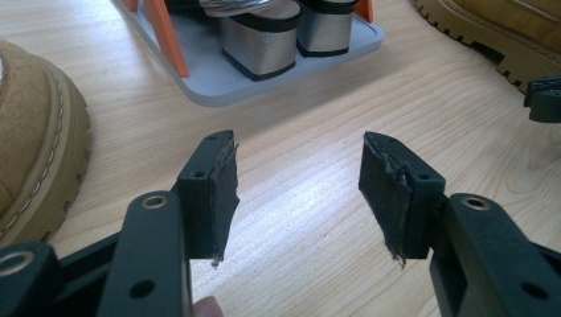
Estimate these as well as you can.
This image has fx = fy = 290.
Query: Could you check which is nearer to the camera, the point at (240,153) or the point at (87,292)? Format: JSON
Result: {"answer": "point at (87,292)"}
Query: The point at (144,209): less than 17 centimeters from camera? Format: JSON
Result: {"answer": true}
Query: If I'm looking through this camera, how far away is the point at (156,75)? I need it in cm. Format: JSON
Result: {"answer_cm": 24.3}
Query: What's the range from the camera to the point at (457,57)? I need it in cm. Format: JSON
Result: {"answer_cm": 34.9}
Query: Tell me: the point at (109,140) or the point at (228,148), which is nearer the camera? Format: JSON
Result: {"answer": "point at (228,148)"}
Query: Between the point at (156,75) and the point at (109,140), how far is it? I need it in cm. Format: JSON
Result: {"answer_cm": 7.5}
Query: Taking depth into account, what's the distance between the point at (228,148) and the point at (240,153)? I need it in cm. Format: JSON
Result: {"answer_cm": 11.0}
